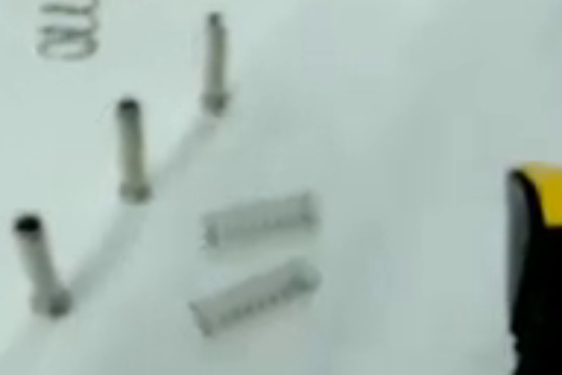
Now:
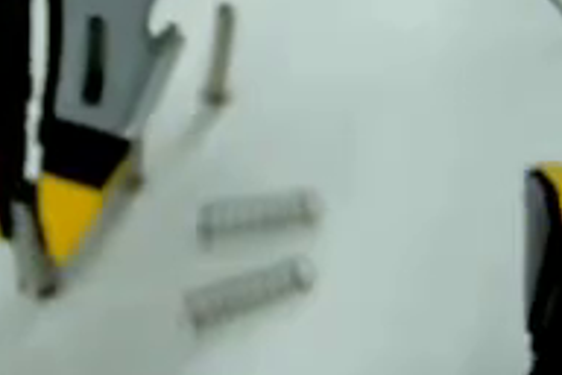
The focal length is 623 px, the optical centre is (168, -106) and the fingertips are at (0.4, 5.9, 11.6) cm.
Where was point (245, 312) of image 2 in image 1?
[251, 318]
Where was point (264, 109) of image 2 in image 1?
[265, 111]
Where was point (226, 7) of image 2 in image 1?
[217, 16]
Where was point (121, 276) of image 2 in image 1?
[129, 289]
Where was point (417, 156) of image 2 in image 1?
[414, 149]
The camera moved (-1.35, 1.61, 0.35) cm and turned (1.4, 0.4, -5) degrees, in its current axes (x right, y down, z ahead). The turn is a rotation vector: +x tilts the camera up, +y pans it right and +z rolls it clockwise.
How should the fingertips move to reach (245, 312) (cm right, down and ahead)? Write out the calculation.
Match in image 1: (251, 318)
Lens distortion: too large to triangulate
Depth by eye ≈ 20.2 cm
Right of the camera ≈ 3.0 cm
Down from the camera ≈ 16.3 cm
From the fingertips = (right, down, depth) - fingertips = (3.0, 16.3, 20.2) - (0.4, 5.9, 11.6) = (2.6, 10.4, 8.6) cm
Would the fingertips close on that exact spot? no
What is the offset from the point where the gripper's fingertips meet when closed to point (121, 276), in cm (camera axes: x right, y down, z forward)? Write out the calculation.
Match in image 1: (129, 289)
Lens distortion: too large to triangulate
Depth by eye ≈ 21.6 cm
Right of the camera ≈ -1.9 cm
Down from the camera ≈ 15.4 cm
From the fingertips = (right, down, depth) - fingertips = (-1.9, 15.4, 21.6) - (0.4, 5.9, 11.6) = (-2.3, 9.5, 10.0) cm
Would the fingertips close on that exact spot? no
